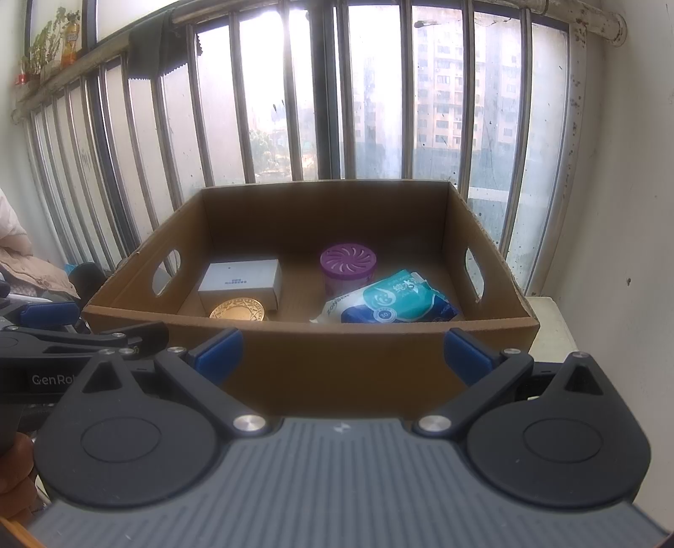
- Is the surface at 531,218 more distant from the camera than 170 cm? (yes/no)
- No
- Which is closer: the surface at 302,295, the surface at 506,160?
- Comparing how far the surface at 302,295 and the surface at 506,160 are from the camera, the nearer is the surface at 302,295.
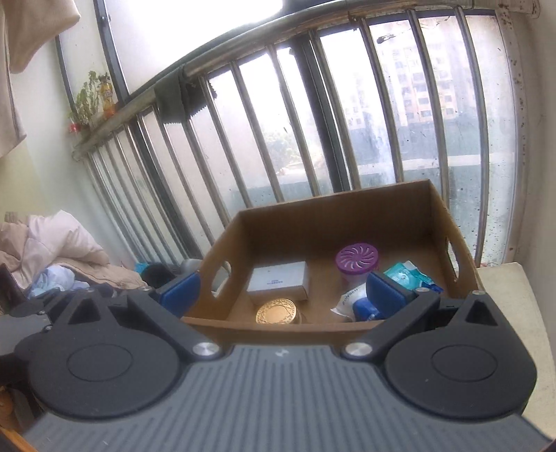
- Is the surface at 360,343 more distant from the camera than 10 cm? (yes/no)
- No
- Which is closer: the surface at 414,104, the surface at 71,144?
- Comparing how far the surface at 414,104 and the surface at 71,144 are from the camera, the nearer is the surface at 414,104.
